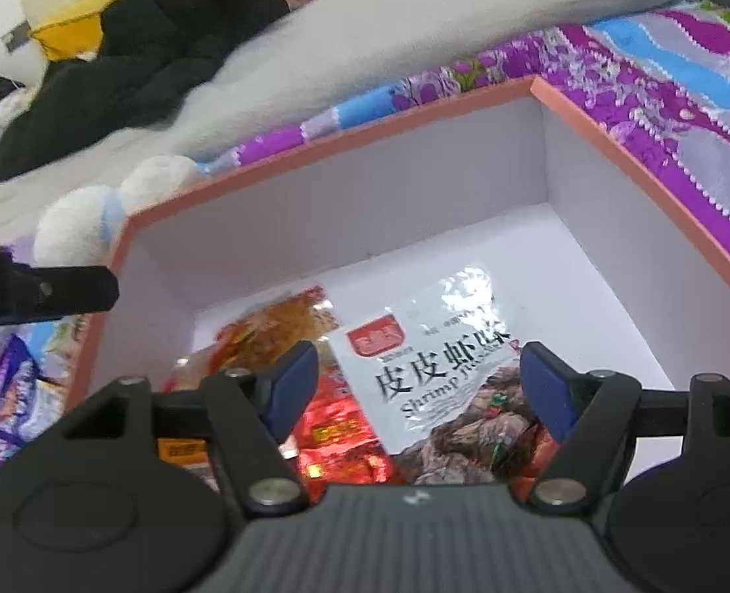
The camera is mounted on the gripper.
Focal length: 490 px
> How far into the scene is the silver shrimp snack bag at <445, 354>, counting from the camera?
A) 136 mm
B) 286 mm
B
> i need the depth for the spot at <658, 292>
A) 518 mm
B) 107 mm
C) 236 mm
C
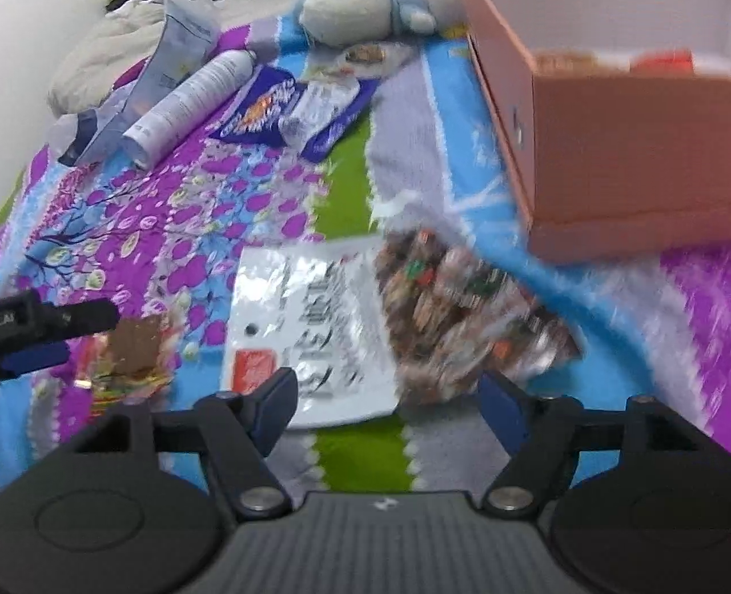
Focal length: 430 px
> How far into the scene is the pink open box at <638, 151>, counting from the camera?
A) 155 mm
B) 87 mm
A
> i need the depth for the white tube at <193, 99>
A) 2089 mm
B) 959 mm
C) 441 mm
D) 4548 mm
C
